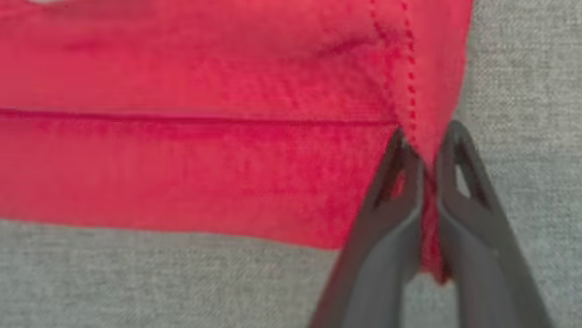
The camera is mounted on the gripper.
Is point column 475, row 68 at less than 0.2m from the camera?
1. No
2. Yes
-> 2.
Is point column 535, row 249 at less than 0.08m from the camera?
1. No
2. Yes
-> 1.
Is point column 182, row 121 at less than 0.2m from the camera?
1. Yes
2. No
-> 1.
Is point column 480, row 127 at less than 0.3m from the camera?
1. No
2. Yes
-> 2.
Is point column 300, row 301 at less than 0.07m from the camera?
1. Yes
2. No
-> 2.
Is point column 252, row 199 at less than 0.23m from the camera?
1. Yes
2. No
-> 1.
